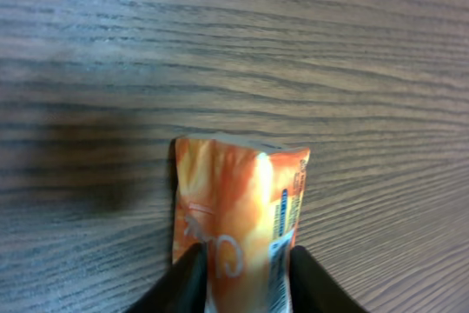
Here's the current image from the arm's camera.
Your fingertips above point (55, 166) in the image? No.
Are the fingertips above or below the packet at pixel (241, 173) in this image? Below.
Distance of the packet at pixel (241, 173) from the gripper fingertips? About 3 centimeters.
